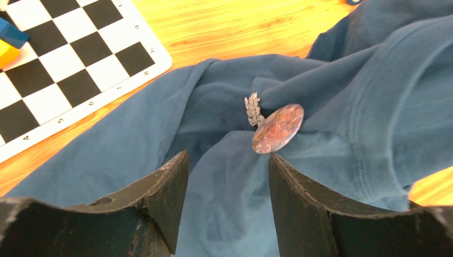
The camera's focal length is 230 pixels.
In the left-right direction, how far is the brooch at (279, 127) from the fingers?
Estimate: 39 millimeters to the right.

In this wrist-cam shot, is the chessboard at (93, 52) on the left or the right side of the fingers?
Left, judging by the image.

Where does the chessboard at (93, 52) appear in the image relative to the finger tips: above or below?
In the image, the chessboard at (93, 52) is above the finger tips.

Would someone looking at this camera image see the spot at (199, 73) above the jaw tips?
Yes.

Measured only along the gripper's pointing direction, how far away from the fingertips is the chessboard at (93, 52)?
Approx. 173 millimeters.

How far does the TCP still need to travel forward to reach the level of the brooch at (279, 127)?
Close to 35 millimeters.

